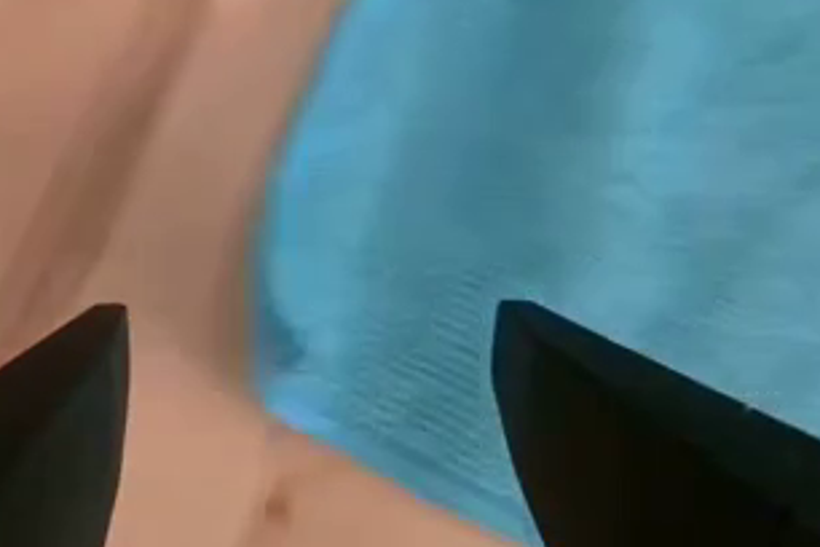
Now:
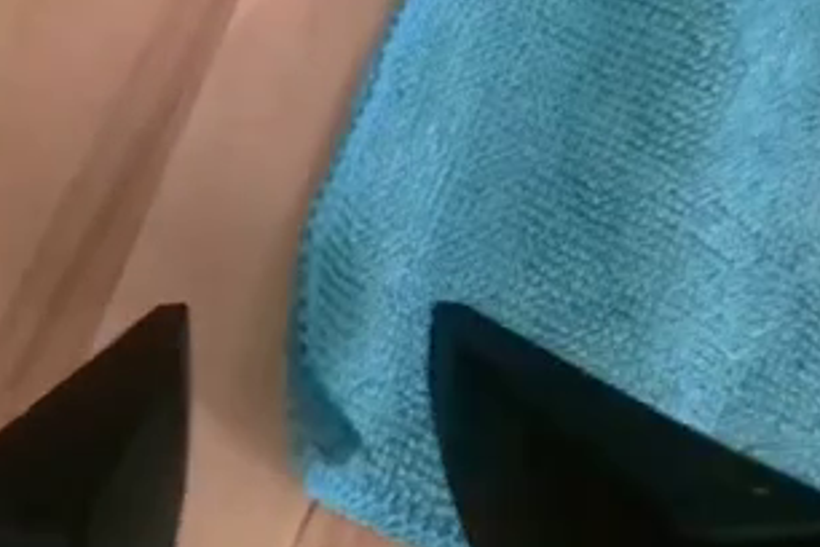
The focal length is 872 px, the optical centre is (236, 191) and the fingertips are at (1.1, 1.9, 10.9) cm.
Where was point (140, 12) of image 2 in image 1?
[126, 8]
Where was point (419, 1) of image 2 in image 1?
out of view
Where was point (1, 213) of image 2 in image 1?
[5, 183]
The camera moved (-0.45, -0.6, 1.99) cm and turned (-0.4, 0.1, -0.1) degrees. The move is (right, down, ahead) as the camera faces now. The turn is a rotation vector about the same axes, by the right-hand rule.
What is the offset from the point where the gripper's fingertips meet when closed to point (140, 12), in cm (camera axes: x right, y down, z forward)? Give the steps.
In image 1: (126, 8)
Lens distortion: small, but the point shifts too little to triangulate reliably
Depth ≈ 12.3 cm
Right of the camera = (x - centre x) * depth / focal length = (140 - 236) * 12.3 / 872 = -1.4 cm
Down from the camera = (y - centre y) * depth / focal length = (12 - 191) * 12.3 / 872 = -2.5 cm
Offset = (right, down, depth) - fingertips = (-1.4, -2.5, 12.3) - (1.1, 1.9, 10.9) = (-2.5, -4.4, 1.4) cm
Would the fingertips close on that exact spot? no
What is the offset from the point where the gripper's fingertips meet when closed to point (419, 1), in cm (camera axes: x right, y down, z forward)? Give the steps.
In image 1: out of view, so can't triangulate
Depth ≈ 12.4 cm
Right of the camera = (x - centre x) * depth / focal length = (419 - 236) * 12.4 / 872 = 2.6 cm
Down from the camera = (y - centre y) * depth / focal length = (1 - 191) * 12.4 / 872 = -2.7 cm
Offset = (right, down, depth) - fingertips = (2.6, -2.7, 12.4) - (1.1, 1.9, 10.9) = (1.5, -4.6, 1.5) cm
Would the fingertips close on that exact spot? no
